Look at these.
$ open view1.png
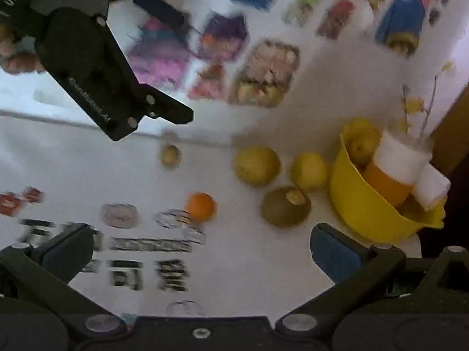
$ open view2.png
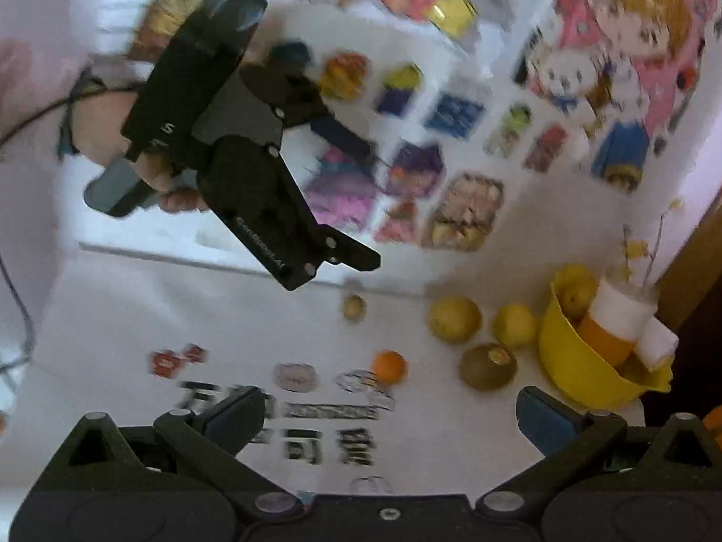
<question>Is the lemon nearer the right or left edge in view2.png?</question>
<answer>right</answer>
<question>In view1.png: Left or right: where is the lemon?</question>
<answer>right</answer>
